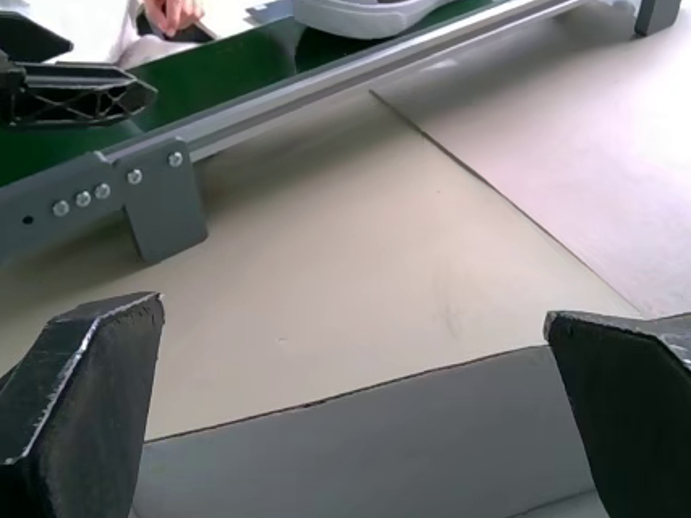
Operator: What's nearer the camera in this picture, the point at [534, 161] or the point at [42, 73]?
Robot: the point at [42, 73]
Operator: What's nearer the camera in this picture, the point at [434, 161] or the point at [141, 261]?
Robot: the point at [141, 261]
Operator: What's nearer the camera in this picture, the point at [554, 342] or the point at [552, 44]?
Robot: the point at [554, 342]
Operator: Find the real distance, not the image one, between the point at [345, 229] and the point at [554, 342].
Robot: 26.9 cm
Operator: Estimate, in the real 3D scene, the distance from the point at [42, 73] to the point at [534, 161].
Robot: 28.6 cm
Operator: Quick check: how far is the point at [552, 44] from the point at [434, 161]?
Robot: 19.4 cm
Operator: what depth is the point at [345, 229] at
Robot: 37.0 cm
